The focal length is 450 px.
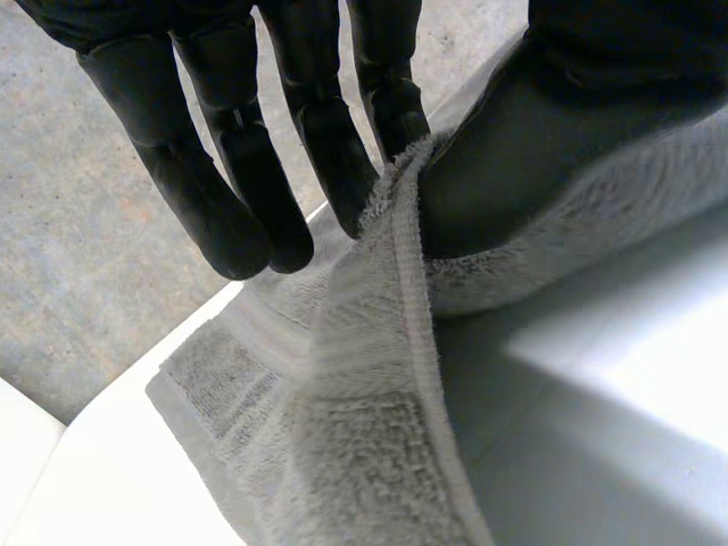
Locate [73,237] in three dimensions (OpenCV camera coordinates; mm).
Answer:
(-369, -50, 559)

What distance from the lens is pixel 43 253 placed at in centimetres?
55.0

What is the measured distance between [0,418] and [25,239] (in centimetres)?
20.9

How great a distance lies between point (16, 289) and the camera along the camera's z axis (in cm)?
54.7

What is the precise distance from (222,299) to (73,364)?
210 mm

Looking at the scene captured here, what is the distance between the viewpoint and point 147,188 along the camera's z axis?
0.581 meters

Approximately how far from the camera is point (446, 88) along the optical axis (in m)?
0.713

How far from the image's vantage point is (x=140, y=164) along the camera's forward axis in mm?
573

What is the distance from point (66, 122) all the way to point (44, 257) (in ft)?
0.553

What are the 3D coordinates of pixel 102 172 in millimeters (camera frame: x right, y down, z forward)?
(-331, -132, 559)

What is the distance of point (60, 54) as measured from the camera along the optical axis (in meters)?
0.524

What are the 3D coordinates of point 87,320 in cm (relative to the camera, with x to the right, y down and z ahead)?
(-36.4, 5.7, 58.0)

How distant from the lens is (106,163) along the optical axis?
559mm

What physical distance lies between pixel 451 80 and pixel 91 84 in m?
0.509

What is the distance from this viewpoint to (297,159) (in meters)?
0.646

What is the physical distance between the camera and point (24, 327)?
55.6 centimetres

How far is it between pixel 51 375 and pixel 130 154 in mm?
306

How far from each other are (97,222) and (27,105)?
0.494ft
